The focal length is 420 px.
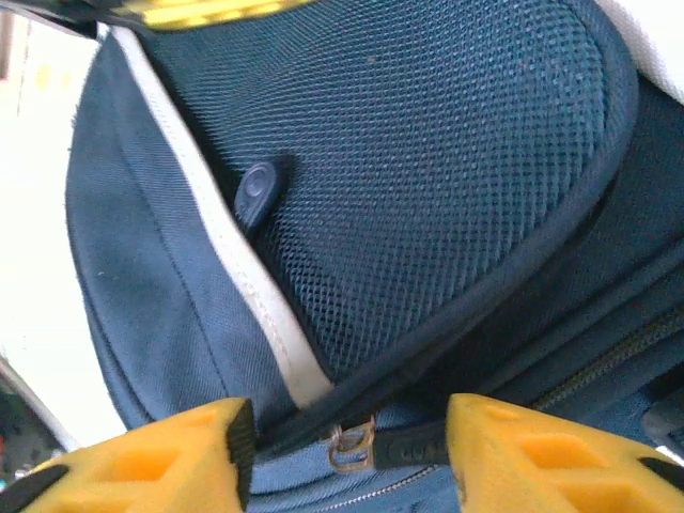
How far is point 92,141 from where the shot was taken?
0.176 meters

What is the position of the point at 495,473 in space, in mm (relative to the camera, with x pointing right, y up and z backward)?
(24, -35, -67)

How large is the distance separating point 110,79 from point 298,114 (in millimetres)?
111

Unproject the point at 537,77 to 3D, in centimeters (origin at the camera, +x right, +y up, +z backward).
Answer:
(4.2, 3.9, -9.0)

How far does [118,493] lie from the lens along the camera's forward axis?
58 mm

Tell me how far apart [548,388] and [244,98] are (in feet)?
0.407

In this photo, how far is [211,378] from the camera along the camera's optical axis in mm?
112

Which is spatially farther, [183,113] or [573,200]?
[183,113]

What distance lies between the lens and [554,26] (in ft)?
0.292

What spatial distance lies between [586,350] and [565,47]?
0.068m

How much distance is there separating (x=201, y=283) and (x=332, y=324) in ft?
0.153

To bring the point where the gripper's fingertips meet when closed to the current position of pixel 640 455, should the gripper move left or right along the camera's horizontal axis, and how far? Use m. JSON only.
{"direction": "right", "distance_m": 0.044}

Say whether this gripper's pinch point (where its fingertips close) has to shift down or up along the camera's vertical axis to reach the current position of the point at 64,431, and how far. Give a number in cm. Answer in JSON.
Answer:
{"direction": "down", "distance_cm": 11.8}

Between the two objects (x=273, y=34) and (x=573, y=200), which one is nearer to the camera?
(x=573, y=200)

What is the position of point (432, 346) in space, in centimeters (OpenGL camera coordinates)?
(1.9, -1.9, -8.9)

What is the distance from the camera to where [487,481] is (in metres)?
0.070

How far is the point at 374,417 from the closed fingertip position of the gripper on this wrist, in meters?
0.006

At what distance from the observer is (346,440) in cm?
9.4

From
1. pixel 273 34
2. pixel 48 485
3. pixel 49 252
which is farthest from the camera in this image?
pixel 49 252

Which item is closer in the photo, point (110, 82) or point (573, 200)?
point (573, 200)

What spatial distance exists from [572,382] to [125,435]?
0.097 m

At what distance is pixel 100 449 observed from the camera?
68 mm

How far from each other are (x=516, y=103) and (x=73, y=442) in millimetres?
426

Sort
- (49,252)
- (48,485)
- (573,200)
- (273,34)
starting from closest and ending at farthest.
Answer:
(48,485) → (573,200) → (273,34) → (49,252)

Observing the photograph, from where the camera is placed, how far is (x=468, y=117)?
0.097 metres

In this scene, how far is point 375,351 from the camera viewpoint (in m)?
0.091

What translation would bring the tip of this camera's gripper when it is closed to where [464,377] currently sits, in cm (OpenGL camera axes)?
(2.8, 0.6, -0.7)
